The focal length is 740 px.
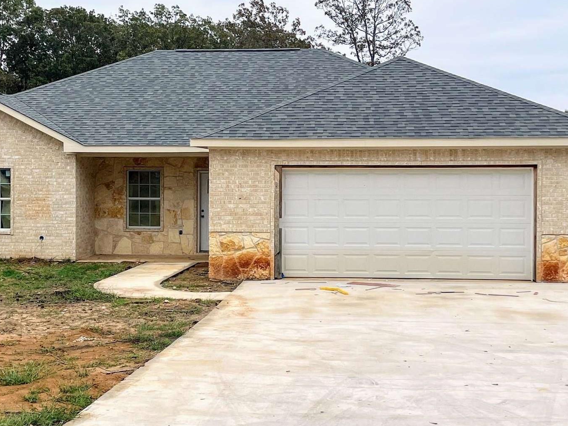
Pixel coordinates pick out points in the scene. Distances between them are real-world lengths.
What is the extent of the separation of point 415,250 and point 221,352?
7074mm

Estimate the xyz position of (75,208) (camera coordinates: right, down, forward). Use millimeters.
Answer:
(-4716, -114, 16643)

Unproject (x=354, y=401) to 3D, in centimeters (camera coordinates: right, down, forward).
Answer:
(59, 158, 636)

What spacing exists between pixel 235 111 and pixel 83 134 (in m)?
3.87

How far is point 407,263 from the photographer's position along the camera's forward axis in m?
14.4

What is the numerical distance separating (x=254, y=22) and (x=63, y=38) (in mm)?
11590

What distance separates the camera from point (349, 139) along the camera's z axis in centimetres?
1395

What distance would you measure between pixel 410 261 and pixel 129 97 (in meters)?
9.34

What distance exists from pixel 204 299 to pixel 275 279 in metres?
2.72

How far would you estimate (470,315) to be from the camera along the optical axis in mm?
10540

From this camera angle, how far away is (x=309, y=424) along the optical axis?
18.9ft

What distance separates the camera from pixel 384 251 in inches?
568

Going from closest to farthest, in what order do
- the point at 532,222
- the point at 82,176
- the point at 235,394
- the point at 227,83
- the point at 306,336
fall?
1. the point at 235,394
2. the point at 306,336
3. the point at 532,222
4. the point at 82,176
5. the point at 227,83

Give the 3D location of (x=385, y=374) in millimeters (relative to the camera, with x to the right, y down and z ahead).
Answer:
(983, 1555, 7286)

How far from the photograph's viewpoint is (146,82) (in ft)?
67.5

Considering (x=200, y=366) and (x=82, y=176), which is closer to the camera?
(x=200, y=366)

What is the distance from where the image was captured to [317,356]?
8.01 meters

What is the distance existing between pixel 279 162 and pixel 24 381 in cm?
801

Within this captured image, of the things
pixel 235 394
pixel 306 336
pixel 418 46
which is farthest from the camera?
pixel 418 46

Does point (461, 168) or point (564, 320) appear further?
point (461, 168)

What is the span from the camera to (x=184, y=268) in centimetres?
1586

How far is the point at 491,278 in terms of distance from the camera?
47.0 ft

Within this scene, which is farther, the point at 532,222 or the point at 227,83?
the point at 227,83
